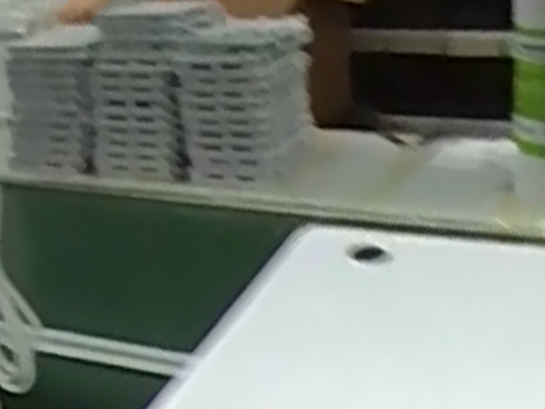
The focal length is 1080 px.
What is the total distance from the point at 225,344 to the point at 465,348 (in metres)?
0.06

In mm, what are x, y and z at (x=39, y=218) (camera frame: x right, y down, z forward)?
(-335, 21, 1535)

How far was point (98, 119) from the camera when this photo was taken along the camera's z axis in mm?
1522

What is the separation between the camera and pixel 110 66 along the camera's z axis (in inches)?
59.30

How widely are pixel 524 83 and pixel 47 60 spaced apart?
679mm

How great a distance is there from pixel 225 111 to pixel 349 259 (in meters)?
1.17

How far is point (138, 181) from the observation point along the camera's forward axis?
4.994 ft

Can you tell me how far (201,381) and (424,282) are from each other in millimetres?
72

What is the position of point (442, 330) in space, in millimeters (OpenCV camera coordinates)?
(41, 30, 273)

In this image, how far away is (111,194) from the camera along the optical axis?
1.53 meters

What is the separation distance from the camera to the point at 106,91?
1508mm

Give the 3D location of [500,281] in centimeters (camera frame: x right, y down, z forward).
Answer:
(5.7, 1.9, 28.3)

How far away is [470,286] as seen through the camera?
285 millimetres

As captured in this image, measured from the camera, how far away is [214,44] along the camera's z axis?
4.879 ft

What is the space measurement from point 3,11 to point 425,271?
1.76m

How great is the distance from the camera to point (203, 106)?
147.8 centimetres

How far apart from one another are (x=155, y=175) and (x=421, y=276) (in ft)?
4.12

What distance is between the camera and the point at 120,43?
5.008ft
